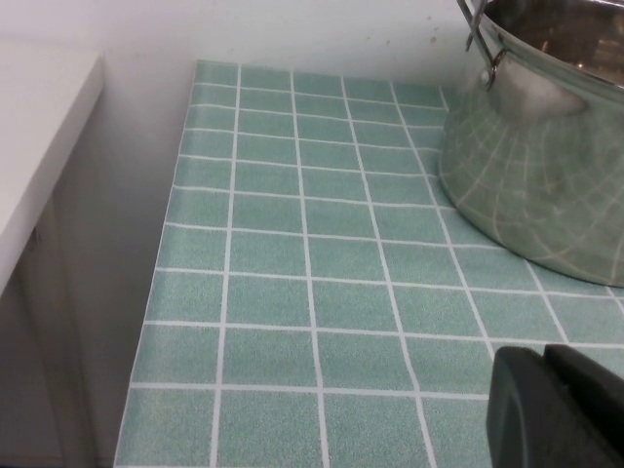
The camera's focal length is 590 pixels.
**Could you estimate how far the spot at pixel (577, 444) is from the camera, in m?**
0.077 meters.

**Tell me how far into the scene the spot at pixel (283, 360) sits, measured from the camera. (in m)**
Close to 0.304 meters.

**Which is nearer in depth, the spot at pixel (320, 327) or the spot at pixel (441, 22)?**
The closer one is the spot at pixel (320, 327).

